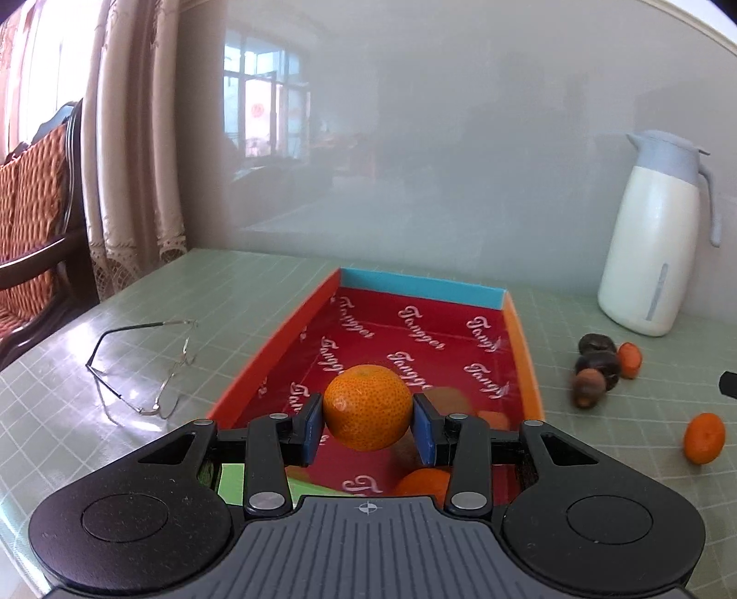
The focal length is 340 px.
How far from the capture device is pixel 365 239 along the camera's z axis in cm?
54.0

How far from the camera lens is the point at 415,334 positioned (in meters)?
0.332

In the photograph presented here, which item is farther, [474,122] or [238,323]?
[474,122]

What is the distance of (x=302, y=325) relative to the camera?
10.16 inches

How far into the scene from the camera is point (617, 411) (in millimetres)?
231

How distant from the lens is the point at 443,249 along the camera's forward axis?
20.12 inches

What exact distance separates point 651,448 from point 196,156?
2.554 feet

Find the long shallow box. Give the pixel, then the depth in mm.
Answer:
[519, 343], 229 mm

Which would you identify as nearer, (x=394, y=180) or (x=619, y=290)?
(x=619, y=290)

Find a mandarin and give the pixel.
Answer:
[367, 406]

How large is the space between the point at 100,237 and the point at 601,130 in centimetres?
85.0

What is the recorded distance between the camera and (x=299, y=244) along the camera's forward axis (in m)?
0.575

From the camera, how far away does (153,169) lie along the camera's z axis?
0.489 m

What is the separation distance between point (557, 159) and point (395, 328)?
34.3 centimetres

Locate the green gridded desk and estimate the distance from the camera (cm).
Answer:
(258, 295), 40.0 cm

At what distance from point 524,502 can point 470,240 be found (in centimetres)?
47.8

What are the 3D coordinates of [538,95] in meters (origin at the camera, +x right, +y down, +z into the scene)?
(0.239, -0.313, 0.365)

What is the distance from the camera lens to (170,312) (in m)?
0.353

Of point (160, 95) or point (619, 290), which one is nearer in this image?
point (619, 290)

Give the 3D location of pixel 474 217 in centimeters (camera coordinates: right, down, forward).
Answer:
(15.6, -14.9, 47.6)
